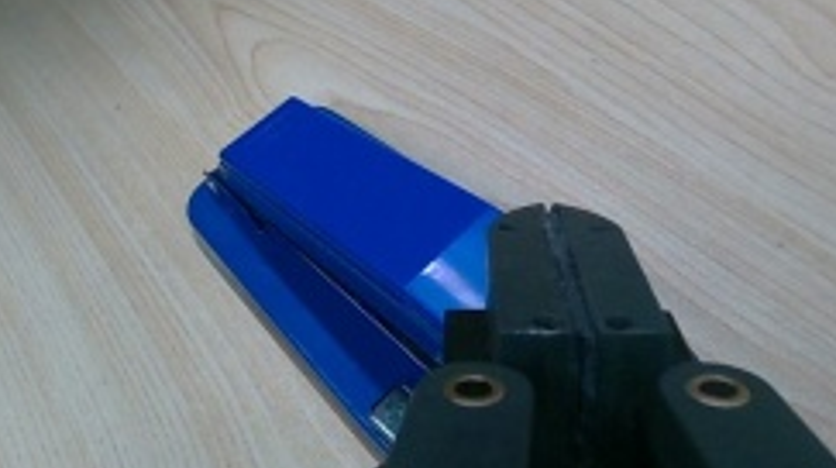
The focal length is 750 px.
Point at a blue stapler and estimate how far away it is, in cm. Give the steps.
Position in the image: (345, 235)
Edges: (282, 334), (400, 156)
Span in pixels = √((400 - 282)² + (334 - 156)²) = 214 px
Actual span ≈ 4.8 cm
Distance from the camera = focal length · actual span / span in pixels = 750 · 4.8 / 214 = 16.8 cm
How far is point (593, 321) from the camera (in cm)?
8.1
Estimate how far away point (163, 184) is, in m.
0.213
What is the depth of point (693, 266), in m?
0.172
